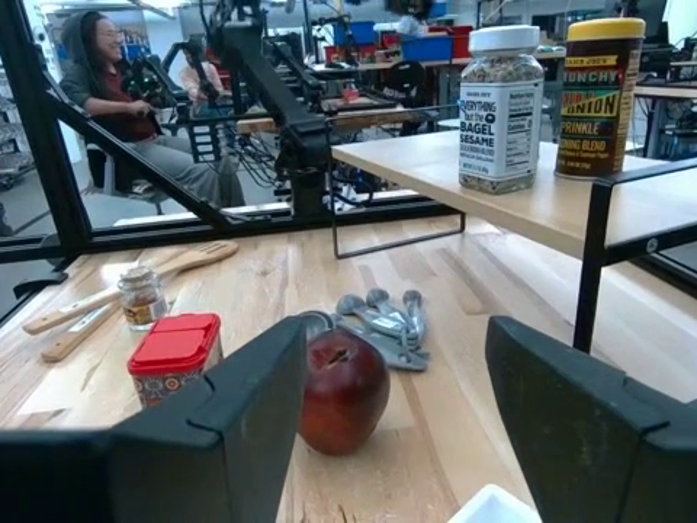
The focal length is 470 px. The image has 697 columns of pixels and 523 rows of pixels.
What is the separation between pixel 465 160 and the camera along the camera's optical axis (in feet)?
1.19

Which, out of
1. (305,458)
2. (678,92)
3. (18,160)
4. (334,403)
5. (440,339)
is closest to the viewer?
(334,403)

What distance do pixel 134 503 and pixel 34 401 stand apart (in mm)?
444

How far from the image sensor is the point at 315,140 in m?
0.70

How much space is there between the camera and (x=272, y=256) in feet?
2.19

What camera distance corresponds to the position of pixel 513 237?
0.66 meters

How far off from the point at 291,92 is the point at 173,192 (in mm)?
235

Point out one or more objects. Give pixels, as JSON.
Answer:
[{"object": "shelf", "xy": [617, 196]}]

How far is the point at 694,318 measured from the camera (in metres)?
0.42

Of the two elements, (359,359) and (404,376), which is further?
(404,376)

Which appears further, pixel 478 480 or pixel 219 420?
pixel 478 480

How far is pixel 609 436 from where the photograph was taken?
6.3 centimetres

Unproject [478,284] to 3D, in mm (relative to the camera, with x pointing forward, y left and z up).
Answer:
(529, -147, -25)

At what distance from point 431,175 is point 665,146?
12.452 feet

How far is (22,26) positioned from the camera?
0.62 m

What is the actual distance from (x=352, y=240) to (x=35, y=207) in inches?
144.28

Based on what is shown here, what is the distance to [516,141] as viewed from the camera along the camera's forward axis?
33.6 cm

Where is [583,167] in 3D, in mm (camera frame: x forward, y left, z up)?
(365, -184, 74)
